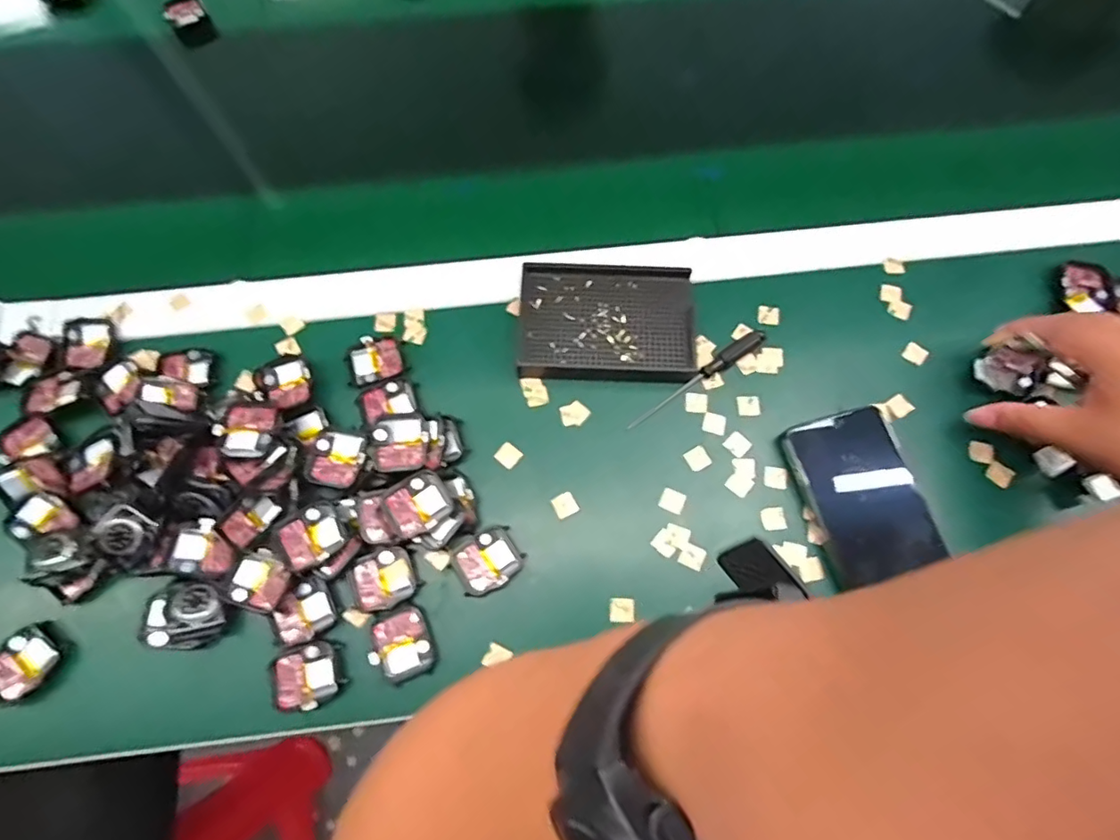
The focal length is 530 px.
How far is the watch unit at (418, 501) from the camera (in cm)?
36.0
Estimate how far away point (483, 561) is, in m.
0.36
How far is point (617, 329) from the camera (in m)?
0.41
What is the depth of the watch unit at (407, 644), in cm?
35.1
